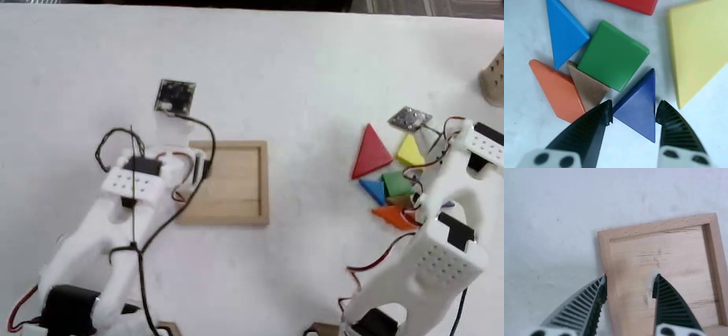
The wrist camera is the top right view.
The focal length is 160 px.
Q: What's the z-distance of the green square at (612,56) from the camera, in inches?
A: 4.3 inches
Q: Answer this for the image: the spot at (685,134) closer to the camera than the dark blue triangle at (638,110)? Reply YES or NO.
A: YES
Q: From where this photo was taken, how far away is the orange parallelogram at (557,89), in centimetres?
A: 12.6 centimetres
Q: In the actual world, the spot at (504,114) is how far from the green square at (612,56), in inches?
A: 5.0 inches
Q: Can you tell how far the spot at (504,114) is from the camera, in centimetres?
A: 15.4 centimetres
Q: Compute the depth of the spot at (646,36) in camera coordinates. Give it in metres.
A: 0.111 metres
